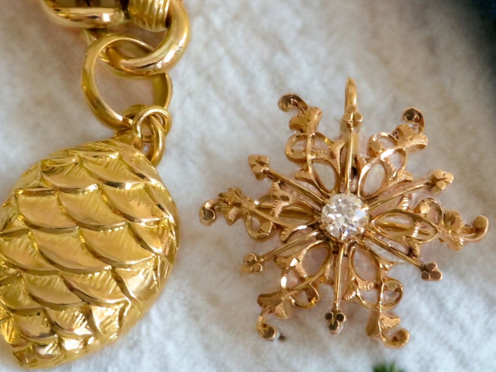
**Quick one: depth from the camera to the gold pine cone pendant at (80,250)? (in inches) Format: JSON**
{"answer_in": 4.0}

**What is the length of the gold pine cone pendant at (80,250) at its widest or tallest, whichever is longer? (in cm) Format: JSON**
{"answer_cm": 2.4}

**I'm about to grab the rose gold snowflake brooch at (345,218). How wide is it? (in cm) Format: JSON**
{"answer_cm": 2.6}

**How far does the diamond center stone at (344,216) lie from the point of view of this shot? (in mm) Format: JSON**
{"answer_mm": 103}

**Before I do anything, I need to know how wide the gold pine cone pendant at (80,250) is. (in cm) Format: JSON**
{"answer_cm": 1.7}

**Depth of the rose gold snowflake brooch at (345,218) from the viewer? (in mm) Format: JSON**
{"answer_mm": 103}

